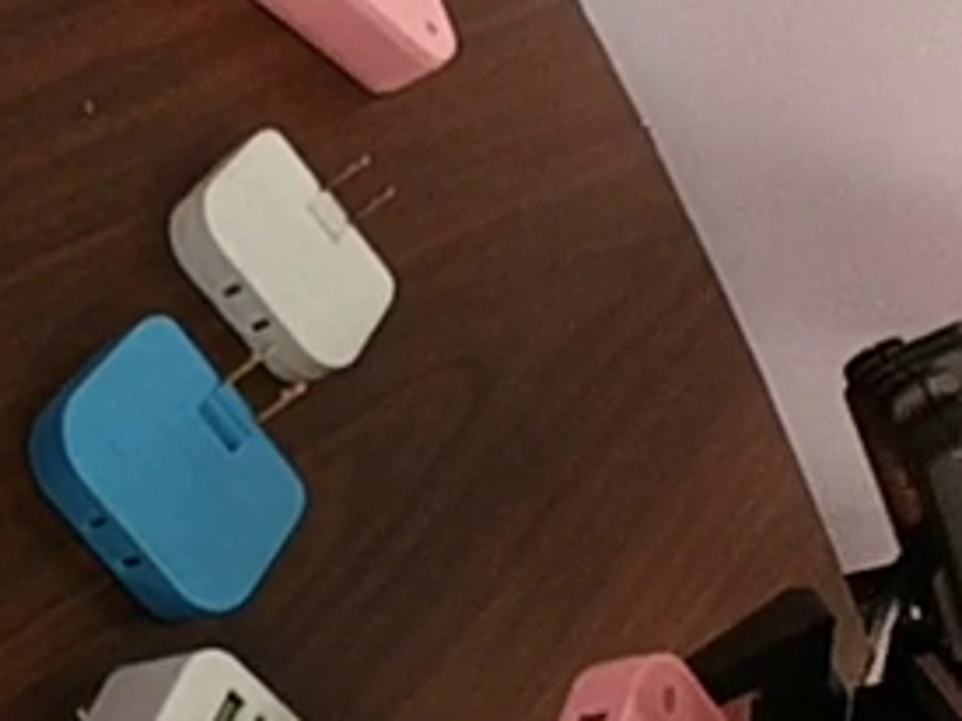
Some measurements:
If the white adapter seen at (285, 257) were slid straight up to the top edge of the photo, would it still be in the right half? no
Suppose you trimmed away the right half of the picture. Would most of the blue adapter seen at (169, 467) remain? yes
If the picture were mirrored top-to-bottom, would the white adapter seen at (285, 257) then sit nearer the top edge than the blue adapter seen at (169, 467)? no
